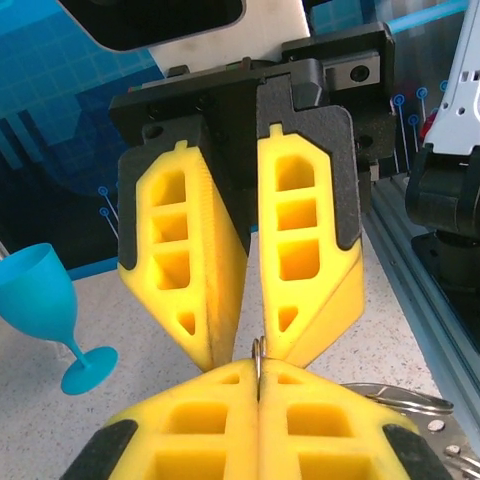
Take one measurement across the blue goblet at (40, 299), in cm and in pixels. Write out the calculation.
Physical size ~ 18.1 cm
Opposite edges: (5, 258), (106, 376)
Size in the image = sqrt((106 - 5)**2 + (376 - 258)**2) = 155 px
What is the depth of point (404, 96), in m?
0.612
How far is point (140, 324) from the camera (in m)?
0.540
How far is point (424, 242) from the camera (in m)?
0.485
